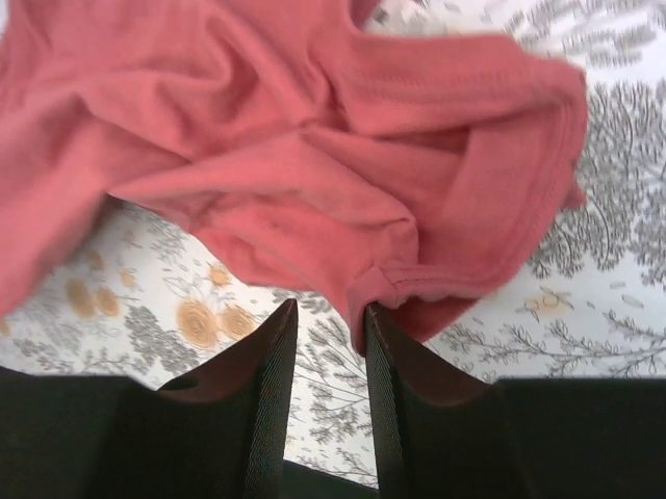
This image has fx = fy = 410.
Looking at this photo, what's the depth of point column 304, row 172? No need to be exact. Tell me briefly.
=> From the viewpoint of this photo, point column 304, row 172 is 18 cm away.
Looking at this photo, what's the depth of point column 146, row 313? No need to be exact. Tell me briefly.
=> From the viewpoint of this photo, point column 146, row 313 is 34 cm away.
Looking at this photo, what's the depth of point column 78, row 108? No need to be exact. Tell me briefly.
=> From the viewpoint of this photo, point column 78, row 108 is 23 cm away.
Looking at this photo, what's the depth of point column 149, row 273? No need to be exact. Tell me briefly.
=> From the viewpoint of this photo, point column 149, row 273 is 32 cm away.
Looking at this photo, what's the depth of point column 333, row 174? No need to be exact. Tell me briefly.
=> From the viewpoint of this photo, point column 333, row 174 is 18 cm away.
